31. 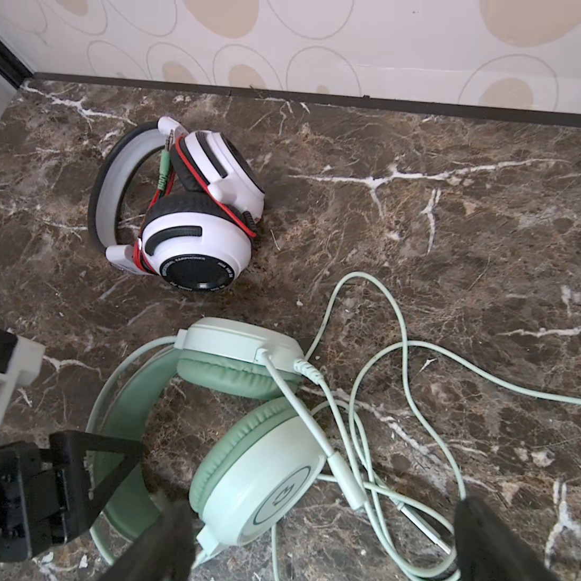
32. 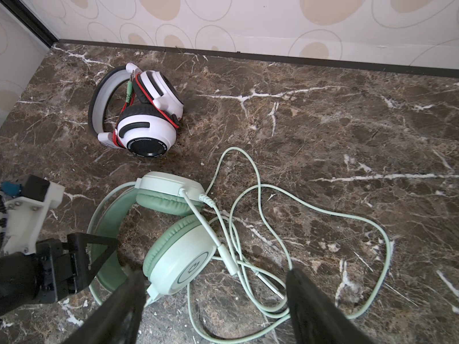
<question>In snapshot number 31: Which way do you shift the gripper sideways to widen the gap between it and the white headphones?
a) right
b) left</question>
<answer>a</answer>
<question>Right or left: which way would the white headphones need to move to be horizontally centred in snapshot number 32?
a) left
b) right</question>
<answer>b</answer>
